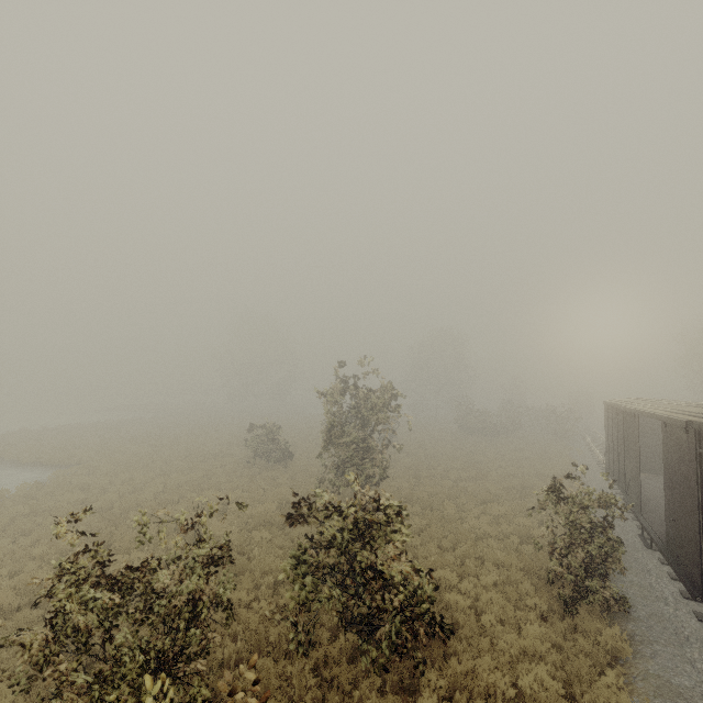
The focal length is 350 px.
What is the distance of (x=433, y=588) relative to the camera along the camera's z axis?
7180mm

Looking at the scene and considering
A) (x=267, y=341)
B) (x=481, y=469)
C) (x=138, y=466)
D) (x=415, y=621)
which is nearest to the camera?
(x=415, y=621)

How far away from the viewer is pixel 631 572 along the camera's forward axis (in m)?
10.7

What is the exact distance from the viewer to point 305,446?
29.9 metres

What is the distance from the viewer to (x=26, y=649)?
396 centimetres

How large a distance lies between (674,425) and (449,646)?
293 inches

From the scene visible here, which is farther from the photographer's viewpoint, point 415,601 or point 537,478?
point 537,478

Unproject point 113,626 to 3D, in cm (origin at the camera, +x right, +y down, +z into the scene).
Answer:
(-324, 375, 479)

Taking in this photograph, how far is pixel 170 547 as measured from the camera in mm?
11625

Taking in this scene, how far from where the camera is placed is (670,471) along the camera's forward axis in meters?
8.84

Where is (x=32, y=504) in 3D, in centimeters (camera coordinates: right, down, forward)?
(-1296, 622, 1427)

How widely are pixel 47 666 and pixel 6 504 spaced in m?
15.7

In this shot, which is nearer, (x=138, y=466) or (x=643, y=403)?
(x=643, y=403)

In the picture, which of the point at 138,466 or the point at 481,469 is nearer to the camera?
the point at 138,466

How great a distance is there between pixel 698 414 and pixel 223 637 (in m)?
11.9

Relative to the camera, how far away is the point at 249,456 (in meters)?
24.8

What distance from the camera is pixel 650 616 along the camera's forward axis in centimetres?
866

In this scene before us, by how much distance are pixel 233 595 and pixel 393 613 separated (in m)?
4.43

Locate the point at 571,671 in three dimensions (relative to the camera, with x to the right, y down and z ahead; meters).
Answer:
(4.52, 6.57, 7.21)

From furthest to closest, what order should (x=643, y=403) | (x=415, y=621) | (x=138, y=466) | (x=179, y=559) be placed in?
(x=138, y=466)
(x=643, y=403)
(x=415, y=621)
(x=179, y=559)
